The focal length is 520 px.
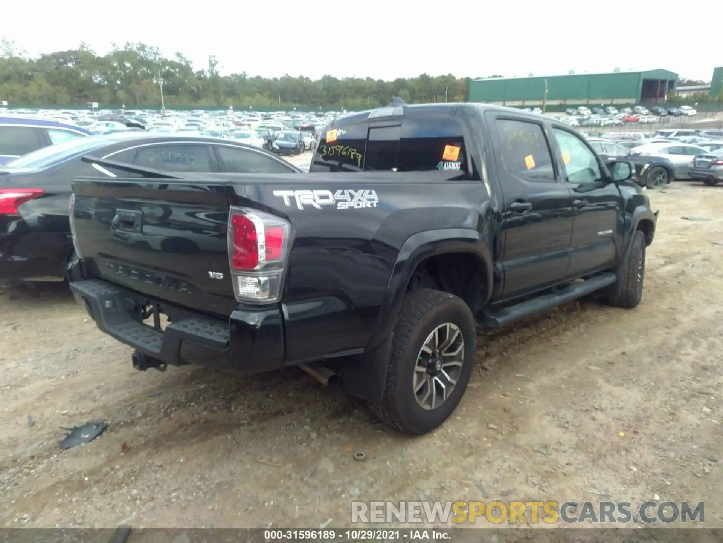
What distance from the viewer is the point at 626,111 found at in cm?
7550

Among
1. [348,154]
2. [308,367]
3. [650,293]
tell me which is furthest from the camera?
[650,293]

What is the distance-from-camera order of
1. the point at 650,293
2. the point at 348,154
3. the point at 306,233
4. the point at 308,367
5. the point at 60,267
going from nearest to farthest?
the point at 306,233 → the point at 308,367 → the point at 348,154 → the point at 60,267 → the point at 650,293

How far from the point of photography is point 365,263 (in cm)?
260

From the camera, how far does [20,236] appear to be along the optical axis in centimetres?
473

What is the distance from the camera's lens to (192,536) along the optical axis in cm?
238

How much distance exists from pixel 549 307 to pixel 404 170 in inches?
62.7

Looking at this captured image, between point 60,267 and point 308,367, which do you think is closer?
point 308,367

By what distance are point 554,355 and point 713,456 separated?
149 centimetres

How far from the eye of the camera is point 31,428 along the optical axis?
3.22 meters

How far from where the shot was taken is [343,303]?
2.56 meters

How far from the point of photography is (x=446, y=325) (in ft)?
10.4

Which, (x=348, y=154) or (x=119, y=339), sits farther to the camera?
(x=348, y=154)

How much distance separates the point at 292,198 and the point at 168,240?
72 centimetres

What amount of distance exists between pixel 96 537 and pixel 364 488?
127 centimetres

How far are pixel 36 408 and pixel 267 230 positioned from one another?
2.33 m

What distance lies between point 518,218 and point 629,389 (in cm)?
150

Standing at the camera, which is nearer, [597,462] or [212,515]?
[212,515]

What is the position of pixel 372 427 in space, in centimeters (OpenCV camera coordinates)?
(7, 98, 328)

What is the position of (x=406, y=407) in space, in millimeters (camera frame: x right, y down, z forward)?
(253, 764, 2934)

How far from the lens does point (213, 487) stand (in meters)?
2.71

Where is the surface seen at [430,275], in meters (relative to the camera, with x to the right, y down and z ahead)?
(0.45, 0.03, 3.43)

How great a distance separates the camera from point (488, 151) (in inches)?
139
